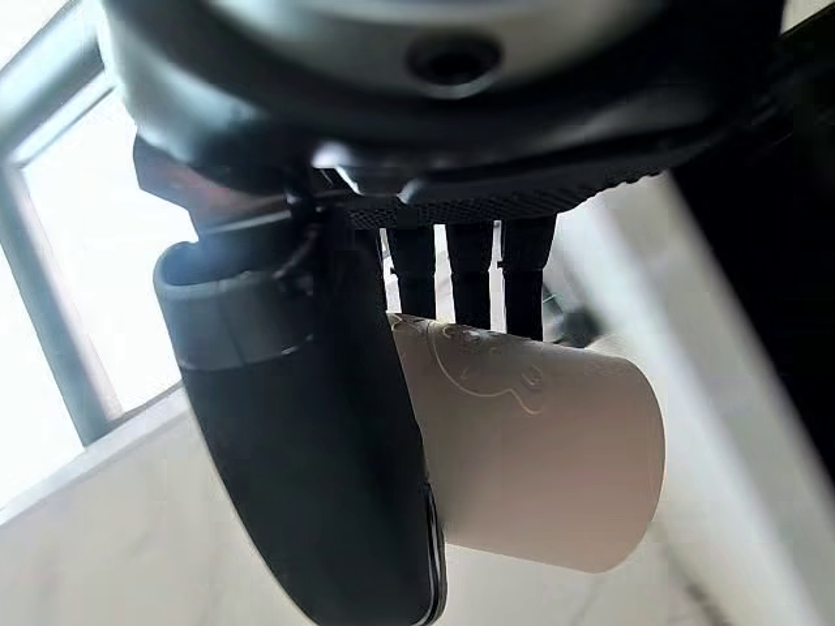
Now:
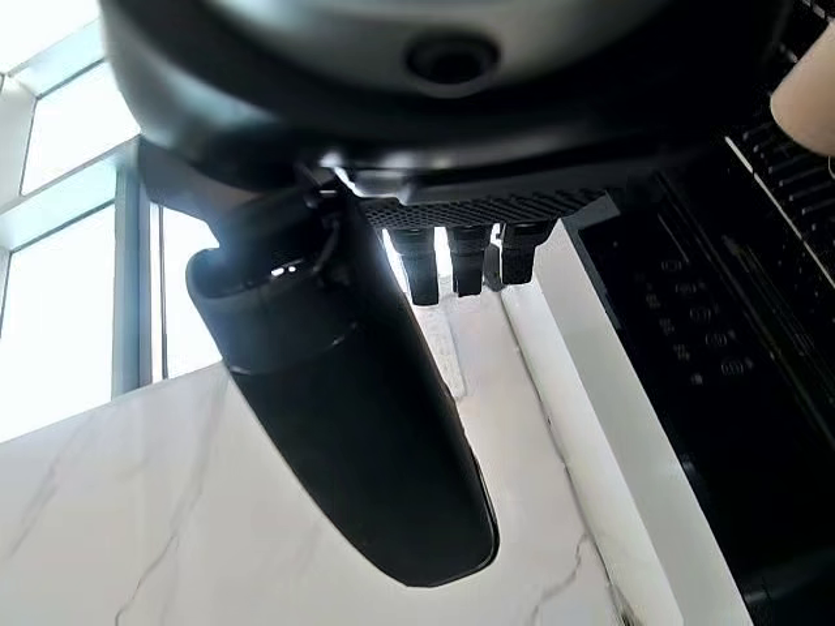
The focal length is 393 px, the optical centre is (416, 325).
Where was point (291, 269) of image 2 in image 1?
moved
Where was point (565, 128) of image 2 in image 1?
on the gripper
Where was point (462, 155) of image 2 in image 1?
on the gripper
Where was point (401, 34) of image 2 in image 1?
on the gripper
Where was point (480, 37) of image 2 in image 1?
on the gripper
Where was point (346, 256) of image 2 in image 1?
on the gripper
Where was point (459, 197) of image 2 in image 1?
on the gripper
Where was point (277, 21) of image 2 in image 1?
on the gripper
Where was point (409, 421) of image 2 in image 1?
on the gripper
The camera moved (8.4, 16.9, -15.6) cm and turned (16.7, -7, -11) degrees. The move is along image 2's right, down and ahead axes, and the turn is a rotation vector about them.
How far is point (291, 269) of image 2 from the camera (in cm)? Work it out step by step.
Same point in image 1: it moved, so can't triangulate
Estimated depth ≈ 6.0 cm
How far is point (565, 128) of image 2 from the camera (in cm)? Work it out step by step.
Same point in image 1: it moves with the camera, so can't triangulate
Estimated depth ≈ 5.2 cm
